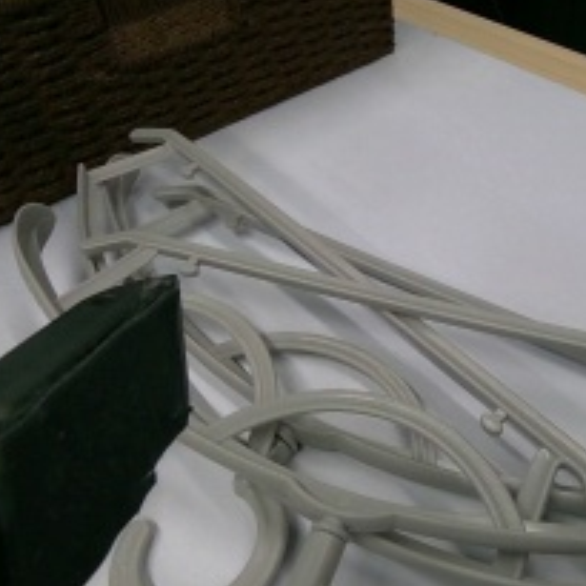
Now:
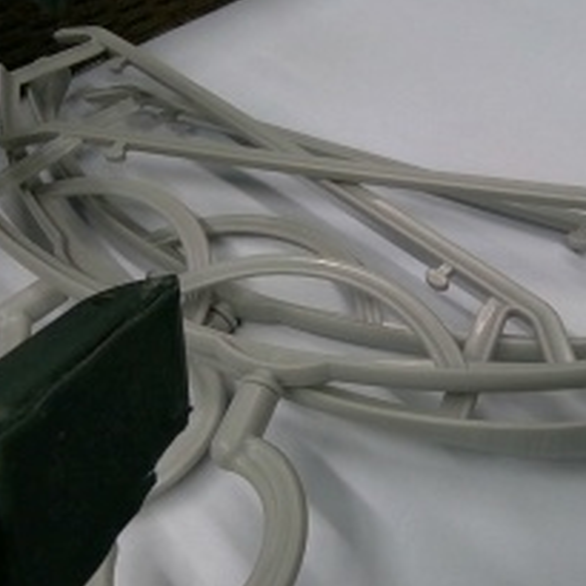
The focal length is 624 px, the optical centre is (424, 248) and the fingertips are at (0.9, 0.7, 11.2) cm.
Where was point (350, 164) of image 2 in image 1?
[411, 298]
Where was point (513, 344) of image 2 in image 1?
[563, 496]
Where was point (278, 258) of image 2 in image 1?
[343, 395]
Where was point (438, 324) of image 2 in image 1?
[494, 476]
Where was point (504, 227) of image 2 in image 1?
[552, 363]
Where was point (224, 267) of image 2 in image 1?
[292, 400]
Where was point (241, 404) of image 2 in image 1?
[312, 554]
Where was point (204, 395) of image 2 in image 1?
[268, 529]
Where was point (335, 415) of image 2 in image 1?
[397, 561]
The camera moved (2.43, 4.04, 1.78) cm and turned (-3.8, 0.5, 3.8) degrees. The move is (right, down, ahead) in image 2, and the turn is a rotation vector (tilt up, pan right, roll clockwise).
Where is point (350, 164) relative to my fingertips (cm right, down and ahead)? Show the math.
Match in image 1: (411, 298)
Lens distortion: small
With the camera's turn undone = (411, 298) rotated by (3.8, -0.5, -3.8) degrees = (408, 257)
Disparity in y = 257 − 164 = 93 px
Pixels from centre = 257 − 248 = 9 px
Depth = (focal length × move down − pixels from centre × move ahead) ÷ disparity = (624 × 4.04 − 9 × 1.78) ÷ 93 = (2520.96 − 16.02) ÷ 93 = 2504.94 ÷ 93 = 26.9 cm
Right of the camera = (x − centre x) × depth ÷ focal length = (350 − 424) × 26.9 ÷ 624 = -3.2 cm
Down from the camera = (y − centre y) × depth ÷ focal length = (164 − 248) × 26.9 ÷ 624 = -3.6 cm
Offset = (right, down, depth) − fingertips = (-3.2, -3.6, 26.9) − (0.9, 0.7, 11.2) = (-4.1, -4.3, 15.7) cm
Between the fingers? no
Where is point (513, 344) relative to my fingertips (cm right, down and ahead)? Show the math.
Match in image 1: (563, 496)
Lens distortion: small
With the camera's turn undone = (563, 496) rotated by (3.8, -0.5, -3.8) degrees = (569, 440)
Disparity in y = 440 − 344 = 96 px
Pixels from centre = 440 − 248 = 192 px
Depth = (focal length × move down − pixels from centre × move ahead) ÷ disparity = (624 × 4.04 − 192 × 1.78) ÷ 96 = (2520.96 − 341.76) ÷ 96 = 2179.2 ÷ 96 = 22.7 cm
Right of the camera = (x − centre x) × depth ÷ focal length = (513 − 424) × 22.7 ÷ 624 = 3.2 cm
Down from the camera = (y − centre y) × depth ÷ focal length = (344 − 248) × 22.7 ÷ 624 = 3.5 cm
Offset = (right, down, depth) − fingertips = (3.2, 3.5, 22.7) − (0.9, 0.7, 11.2) = (2.3, 2.8, 11.5) cm
Between the fingers? no
